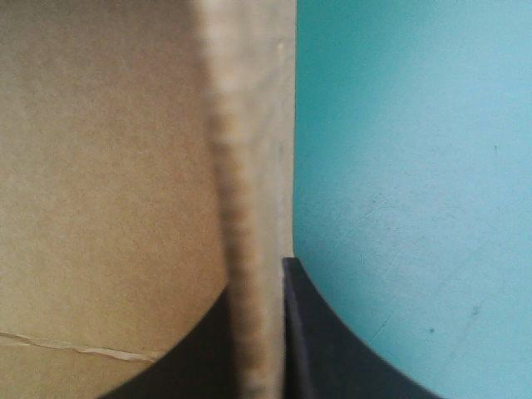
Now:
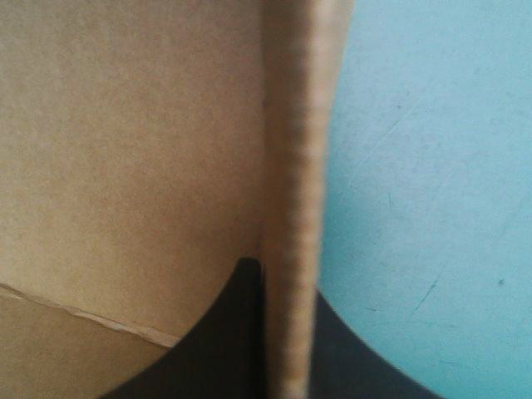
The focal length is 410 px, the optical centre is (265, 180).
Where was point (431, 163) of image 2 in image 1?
[390, 240]
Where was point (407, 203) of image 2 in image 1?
[372, 263]
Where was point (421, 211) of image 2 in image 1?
[381, 270]
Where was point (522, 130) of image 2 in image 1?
[453, 228]
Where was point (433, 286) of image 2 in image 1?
[383, 324]
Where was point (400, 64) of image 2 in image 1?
[377, 176]
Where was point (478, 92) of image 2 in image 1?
[426, 200]
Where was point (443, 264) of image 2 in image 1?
[392, 310]
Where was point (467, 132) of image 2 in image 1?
[416, 223]
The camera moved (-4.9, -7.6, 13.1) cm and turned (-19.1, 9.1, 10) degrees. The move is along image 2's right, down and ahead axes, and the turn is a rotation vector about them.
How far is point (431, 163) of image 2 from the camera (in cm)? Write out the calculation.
Match in image 1: (390, 240)
Lens distortion: small
With the camera's turn undone = (390, 240) rotated by (19.1, -9.1, -10) degrees = (319, 86)
Shift in x = 319 - 431 = -112 px
Pixels from centre = 319 - 265 = 54 px
Depth = (focal length * move right - pixels from centre * move ahead) / shift = (410 * (-4.9) - 54 * 13.1) / (-112) = (-2009 - 707.4) / (-112) = -2716.4 / (-112) = 24.3 cm
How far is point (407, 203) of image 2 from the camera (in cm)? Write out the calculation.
Match in image 1: (372, 263)
Lens distortion: small
With the camera's turn undone = (372, 263) rotated by (19.1, -9.1, -10) degrees = (305, 111)
Shift in x = 305 - 407 = -102 px
Pixels from centre = 305 - 265 = 40 px
Depth = (focal length * move right - pixels from centre * move ahead) / shift = (410 * (-4.9) - 40 * 13.1) / (-102) = (-2009 - 524) / (-102) = -2533 / (-102) = 24.8 cm
